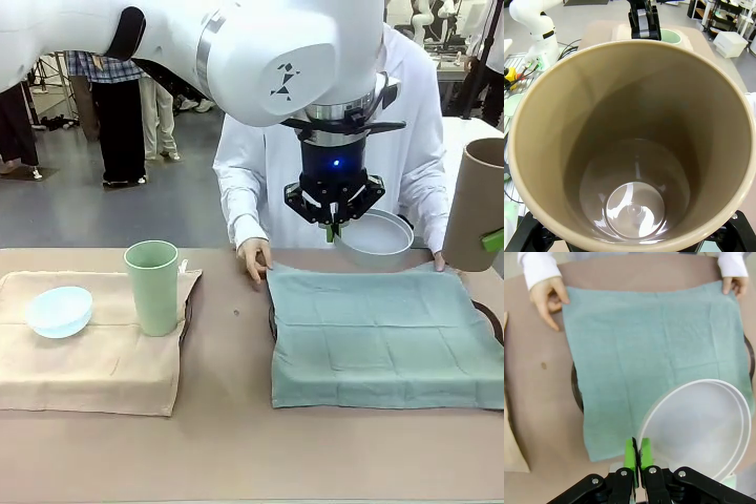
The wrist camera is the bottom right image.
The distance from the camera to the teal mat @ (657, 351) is 0.388 m.
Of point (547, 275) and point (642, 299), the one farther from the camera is point (642, 299).
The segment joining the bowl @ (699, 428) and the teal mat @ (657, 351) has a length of 0.240 m.
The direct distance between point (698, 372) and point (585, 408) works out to 0.251 m.
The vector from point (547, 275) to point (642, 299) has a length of 0.210 m.
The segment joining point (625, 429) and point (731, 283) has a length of 0.435 m.
